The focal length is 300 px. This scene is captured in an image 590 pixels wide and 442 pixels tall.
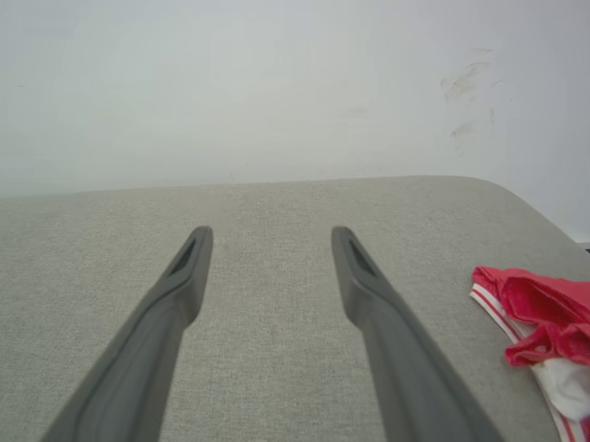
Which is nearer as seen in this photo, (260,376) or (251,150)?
(260,376)

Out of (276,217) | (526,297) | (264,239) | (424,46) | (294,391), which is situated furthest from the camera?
(424,46)

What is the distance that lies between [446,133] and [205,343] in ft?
1.968

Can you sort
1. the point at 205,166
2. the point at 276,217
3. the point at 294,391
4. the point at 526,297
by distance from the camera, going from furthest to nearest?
the point at 205,166 → the point at 276,217 → the point at 526,297 → the point at 294,391

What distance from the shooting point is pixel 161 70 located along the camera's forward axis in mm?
536

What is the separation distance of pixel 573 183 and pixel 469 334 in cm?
65.0

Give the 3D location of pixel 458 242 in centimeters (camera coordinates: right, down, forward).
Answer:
(17.8, 2.4, 34.1)

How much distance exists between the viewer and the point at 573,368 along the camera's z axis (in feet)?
0.637

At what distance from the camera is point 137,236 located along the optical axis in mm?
356

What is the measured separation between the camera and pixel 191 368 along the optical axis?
0.220 meters

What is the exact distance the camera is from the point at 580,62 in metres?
0.548

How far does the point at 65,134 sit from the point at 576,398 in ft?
2.732

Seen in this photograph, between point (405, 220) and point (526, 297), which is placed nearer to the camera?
point (526, 297)

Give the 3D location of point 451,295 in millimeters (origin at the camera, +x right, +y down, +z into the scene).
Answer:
(139, 67, 278)

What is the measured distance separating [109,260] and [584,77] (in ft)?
2.743

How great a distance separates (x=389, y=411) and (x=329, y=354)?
17.6 centimetres

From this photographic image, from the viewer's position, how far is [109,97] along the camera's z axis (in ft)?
1.827

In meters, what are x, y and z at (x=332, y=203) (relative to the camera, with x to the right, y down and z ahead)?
(0.051, -0.024, 0.415)

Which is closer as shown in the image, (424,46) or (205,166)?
(424,46)

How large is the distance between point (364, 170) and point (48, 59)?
66.4 centimetres

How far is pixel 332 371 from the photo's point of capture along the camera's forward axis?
0.221 m

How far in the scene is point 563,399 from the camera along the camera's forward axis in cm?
19.6

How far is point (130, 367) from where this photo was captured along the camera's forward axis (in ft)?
0.184
